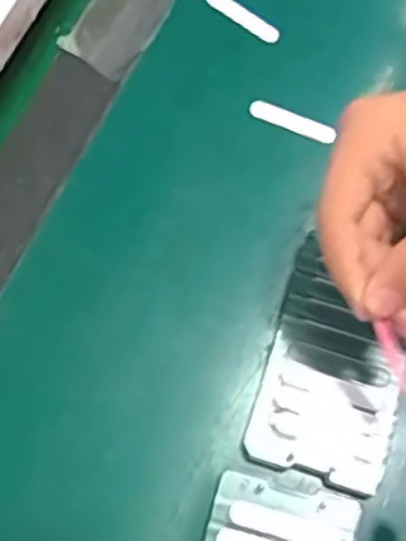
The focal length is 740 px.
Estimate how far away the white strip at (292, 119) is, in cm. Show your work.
Opposite edges: (249, 105), (335, 138)
True size ~ 5.3 cm
Apparent size = sqrt((335 - 249)**2 + (138 - 105)**2) = 92 px
Depth = focal length * true size / apparent size = 740 * 5.3 / 92 = 42.6 cm
